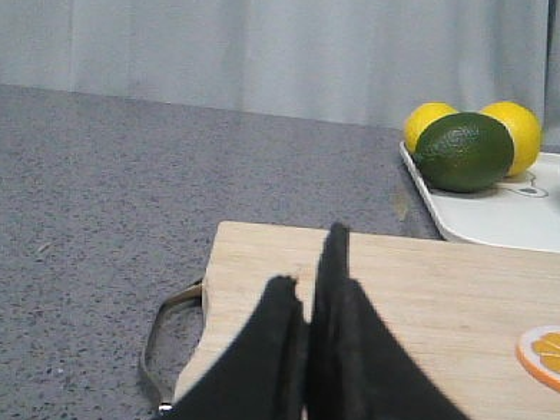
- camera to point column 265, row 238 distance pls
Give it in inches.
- ~16.0 in
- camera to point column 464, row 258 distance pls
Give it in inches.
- ~16.0 in
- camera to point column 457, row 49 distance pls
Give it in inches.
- ~29.7 in
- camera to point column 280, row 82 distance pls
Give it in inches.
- ~30.2 in
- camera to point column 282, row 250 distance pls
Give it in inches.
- ~15.5 in
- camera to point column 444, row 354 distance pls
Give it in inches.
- ~12.1 in
